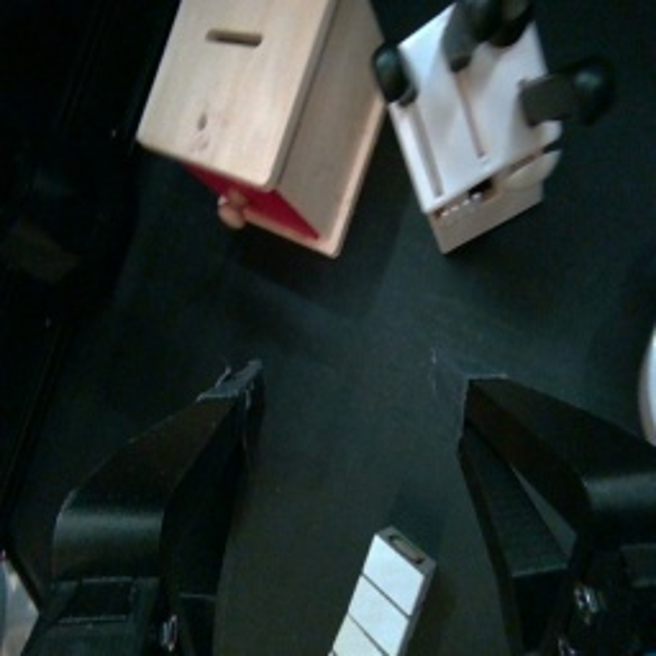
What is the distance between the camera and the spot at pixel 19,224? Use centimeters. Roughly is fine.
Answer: 42 centimeters
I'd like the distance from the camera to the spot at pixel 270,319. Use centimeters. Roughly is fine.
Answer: 38 centimeters
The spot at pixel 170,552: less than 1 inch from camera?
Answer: no
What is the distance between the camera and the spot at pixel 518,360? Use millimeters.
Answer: 274 millimeters
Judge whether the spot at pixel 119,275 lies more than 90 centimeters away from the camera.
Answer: no
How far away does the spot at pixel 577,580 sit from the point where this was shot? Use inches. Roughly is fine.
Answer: 3 inches
